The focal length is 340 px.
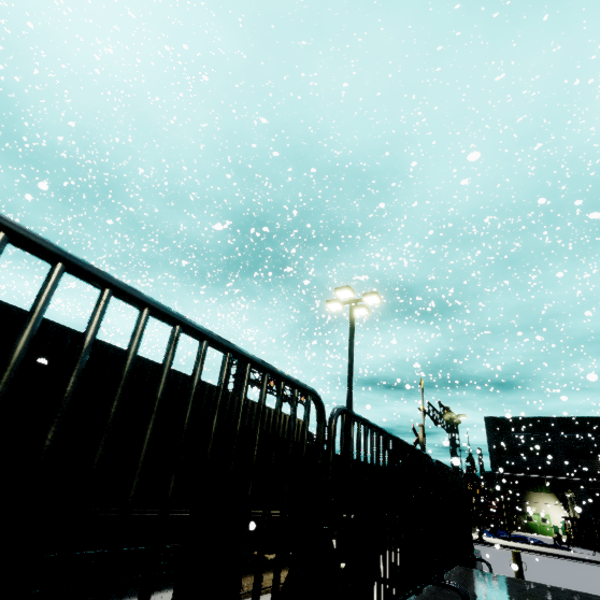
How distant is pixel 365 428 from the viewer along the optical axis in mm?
1765

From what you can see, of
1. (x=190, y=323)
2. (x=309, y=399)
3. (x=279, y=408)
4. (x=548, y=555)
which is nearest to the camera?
(x=190, y=323)

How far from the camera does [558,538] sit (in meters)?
36.3

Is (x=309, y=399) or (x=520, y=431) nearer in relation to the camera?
(x=309, y=399)

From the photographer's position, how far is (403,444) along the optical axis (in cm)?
226

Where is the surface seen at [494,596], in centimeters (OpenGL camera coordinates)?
(161, -247, -281)

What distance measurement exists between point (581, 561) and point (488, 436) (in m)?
32.7

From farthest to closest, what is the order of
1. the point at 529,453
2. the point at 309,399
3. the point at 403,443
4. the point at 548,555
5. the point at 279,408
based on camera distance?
the point at 529,453, the point at 548,555, the point at 403,443, the point at 309,399, the point at 279,408

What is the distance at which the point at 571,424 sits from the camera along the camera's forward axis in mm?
48448

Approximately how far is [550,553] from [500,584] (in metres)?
28.0

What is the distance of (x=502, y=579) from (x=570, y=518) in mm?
43322

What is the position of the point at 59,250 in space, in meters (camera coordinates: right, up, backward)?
(-0.44, 0.09, -0.62)

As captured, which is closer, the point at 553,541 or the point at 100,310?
the point at 100,310

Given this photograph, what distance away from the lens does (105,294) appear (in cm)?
69

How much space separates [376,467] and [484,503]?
46.7 metres

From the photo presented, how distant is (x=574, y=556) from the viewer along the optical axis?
22.1 metres

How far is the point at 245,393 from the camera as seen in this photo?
996mm

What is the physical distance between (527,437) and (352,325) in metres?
50.3

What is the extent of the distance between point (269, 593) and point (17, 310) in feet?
25.3

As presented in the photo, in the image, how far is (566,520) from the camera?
3577cm

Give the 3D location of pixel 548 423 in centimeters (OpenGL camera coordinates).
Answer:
(3522, -1775, -4957)

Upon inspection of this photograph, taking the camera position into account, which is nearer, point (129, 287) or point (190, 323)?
point (129, 287)

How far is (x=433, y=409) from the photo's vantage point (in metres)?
27.1
